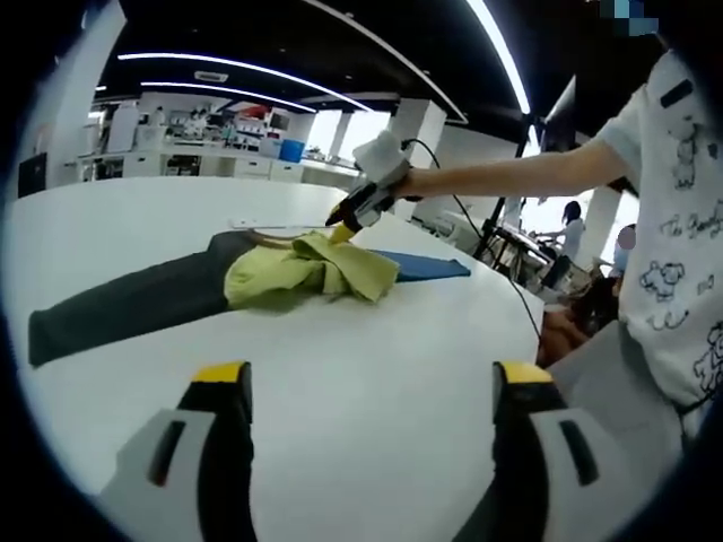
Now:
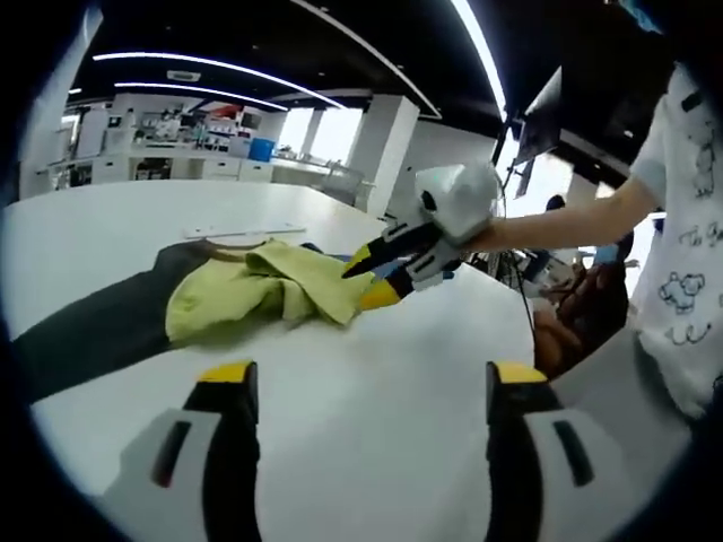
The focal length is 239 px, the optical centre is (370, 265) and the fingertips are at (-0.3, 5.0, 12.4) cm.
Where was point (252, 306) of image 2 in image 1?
[298, 281]
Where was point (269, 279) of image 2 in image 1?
[312, 261]
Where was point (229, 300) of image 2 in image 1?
[280, 275]
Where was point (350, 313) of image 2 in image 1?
[379, 292]
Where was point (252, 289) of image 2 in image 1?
[298, 268]
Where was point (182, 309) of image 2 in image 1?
[237, 282]
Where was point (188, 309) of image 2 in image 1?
[242, 282]
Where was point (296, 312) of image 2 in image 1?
[334, 289]
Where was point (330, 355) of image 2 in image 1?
[361, 328]
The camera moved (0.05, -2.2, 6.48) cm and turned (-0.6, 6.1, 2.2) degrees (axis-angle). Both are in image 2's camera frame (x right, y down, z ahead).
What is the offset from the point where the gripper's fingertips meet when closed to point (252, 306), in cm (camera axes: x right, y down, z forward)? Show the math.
Same point in image 1: (298, 281)
Lens distortion: too large to triangulate
Depth by eye ≈ 22.3 cm
Right of the camera ≈ -12.2 cm
Down from the camera ≈ 4.3 cm
From the fingertips = (right, down, depth) - fingertips = (-12.2, 4.3, 22.3) - (-0.3, 5.0, 12.4) = (-11.9, -0.7, 9.9) cm
Between the fingers? no
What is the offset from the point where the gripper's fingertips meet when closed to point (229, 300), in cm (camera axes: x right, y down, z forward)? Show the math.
Same point in image 1: (280, 275)
Lens distortion: too large to triangulate
Depth by eye ≈ 21.2 cm
Right of the camera ≈ -14.4 cm
Down from the camera ≈ 3.6 cm
From the fingertips = (right, down, depth) - fingertips = (-14.4, 3.6, 21.2) - (-0.3, 5.0, 12.4) = (-14.1, -1.4, 8.8) cm
Between the fingers? no
